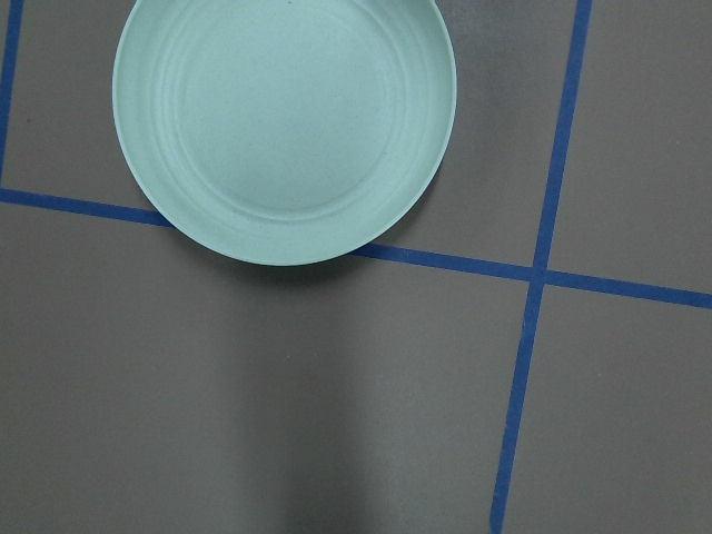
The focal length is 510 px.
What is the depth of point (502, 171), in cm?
36.2
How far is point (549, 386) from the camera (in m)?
0.368
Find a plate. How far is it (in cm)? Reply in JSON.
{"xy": [285, 125], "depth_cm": 36.2}
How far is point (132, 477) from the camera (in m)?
0.387
